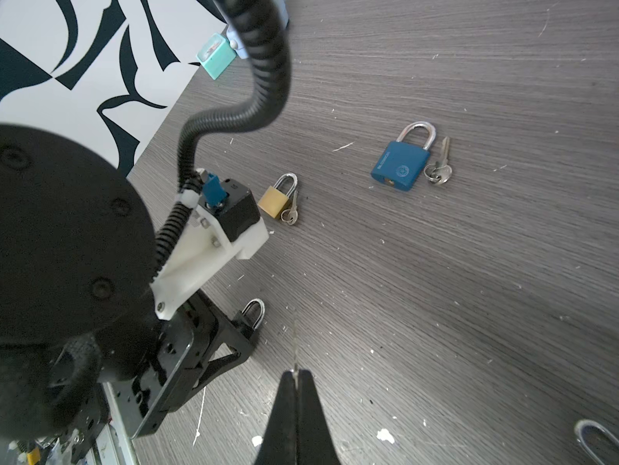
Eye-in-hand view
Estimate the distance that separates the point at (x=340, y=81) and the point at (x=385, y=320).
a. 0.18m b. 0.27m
b
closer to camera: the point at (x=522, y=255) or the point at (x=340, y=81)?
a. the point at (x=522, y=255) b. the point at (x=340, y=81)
a
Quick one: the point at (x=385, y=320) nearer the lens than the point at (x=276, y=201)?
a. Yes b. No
a
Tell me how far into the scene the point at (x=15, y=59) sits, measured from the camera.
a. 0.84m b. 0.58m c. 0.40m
c
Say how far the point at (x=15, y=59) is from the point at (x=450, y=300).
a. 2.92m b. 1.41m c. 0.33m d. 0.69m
d
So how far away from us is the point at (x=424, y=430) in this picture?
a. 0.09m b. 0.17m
b
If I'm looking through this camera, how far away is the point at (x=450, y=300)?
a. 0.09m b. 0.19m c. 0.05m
b
